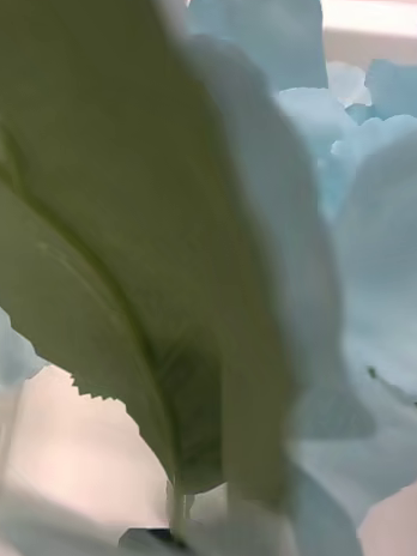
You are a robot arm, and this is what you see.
Compute the depth of point column 89, row 429 in camera coordinates. Answer in m.
0.246 meters.
Need the farther of point column 391, row 16 and point column 400, row 515 from the camera.
Point column 400, row 515.
Compute the depth of point column 66, row 453 in camera coordinates. Answer in m.
0.241 meters.
How far from the camera would you say point column 16, row 397 is (m)?
0.248 meters.
What's the depth to point column 92, row 478 (m)?
0.238 meters.
